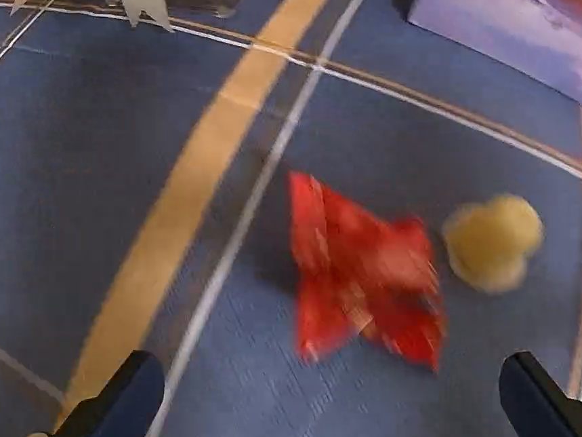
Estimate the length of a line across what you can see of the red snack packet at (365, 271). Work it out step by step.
Physical size ≈ 5.1 cm
Opposite edges: (297, 272), (435, 270)
Size in the image = √((435 − 297)² + (272 − 270)²) = 138 px
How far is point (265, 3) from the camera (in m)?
0.258
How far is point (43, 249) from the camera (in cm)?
17.3
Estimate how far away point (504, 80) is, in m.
0.260
